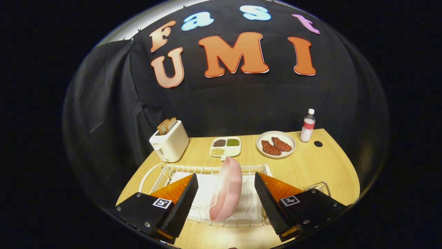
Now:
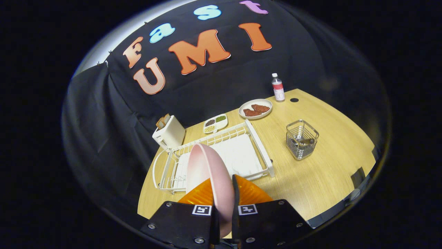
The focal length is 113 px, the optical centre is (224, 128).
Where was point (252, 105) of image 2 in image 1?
[272, 138]
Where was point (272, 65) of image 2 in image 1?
[309, 95]
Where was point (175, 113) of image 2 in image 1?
[183, 118]
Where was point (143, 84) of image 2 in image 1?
[159, 73]
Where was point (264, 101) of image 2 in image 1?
[287, 137]
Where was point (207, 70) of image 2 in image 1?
[235, 79]
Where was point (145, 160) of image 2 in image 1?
[138, 154]
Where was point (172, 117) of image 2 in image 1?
[179, 122]
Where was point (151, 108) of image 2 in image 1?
[159, 101]
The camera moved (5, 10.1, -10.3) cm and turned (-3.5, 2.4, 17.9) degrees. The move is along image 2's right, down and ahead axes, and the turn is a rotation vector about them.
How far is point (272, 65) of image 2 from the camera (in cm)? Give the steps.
Same point in image 1: (309, 95)
Lens distortion: too large to triangulate
Estimated depth ~ 58.9 cm
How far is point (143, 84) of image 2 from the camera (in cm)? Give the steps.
Same point in image 1: (159, 73)
Lens distortion: too large to triangulate
Estimated depth ~ 65.0 cm
